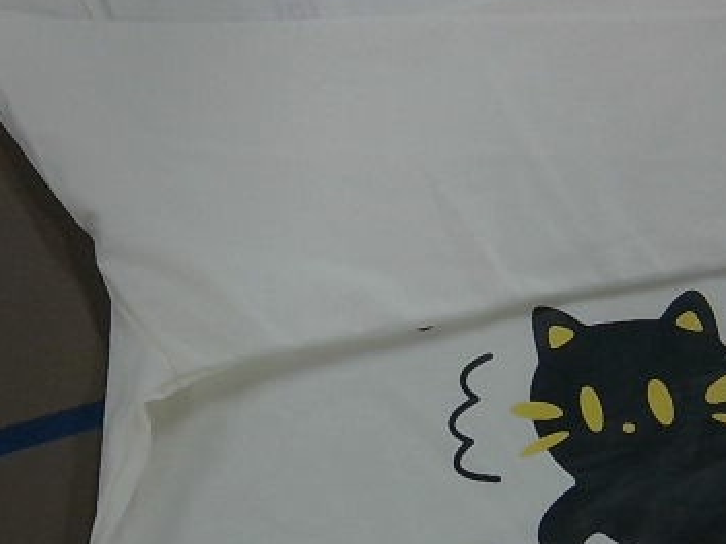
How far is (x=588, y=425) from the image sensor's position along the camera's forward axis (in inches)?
15.25

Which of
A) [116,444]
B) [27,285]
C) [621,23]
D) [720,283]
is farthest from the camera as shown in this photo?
[621,23]

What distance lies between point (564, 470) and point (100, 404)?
18.2cm

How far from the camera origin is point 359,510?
0.354m

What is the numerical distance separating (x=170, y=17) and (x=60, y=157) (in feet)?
0.276

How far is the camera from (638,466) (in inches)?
15.13

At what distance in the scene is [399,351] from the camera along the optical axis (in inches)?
15.00

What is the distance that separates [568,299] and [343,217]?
10.0 centimetres

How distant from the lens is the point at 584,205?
0.424m

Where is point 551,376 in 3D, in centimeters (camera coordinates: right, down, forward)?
(7.7, 4.3, 39.2)

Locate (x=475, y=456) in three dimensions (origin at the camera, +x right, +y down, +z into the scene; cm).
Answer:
(4.4, 7.2, 37.2)

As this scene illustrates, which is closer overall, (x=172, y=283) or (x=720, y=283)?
(x=172, y=283)

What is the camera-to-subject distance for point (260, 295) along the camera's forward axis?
0.379m

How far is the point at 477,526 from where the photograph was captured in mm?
361

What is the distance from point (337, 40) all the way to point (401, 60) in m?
0.030

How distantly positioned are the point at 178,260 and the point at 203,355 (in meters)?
0.041

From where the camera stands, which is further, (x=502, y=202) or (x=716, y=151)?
(x=716, y=151)

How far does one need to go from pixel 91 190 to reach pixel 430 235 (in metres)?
0.139

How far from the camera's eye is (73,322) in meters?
0.364

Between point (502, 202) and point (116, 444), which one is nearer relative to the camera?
point (116, 444)

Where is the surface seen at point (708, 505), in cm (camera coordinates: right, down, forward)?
(13.8, 9.4, 38.3)

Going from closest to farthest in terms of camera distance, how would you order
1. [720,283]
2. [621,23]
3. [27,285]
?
[27,285], [720,283], [621,23]

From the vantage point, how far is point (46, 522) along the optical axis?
33.2 cm
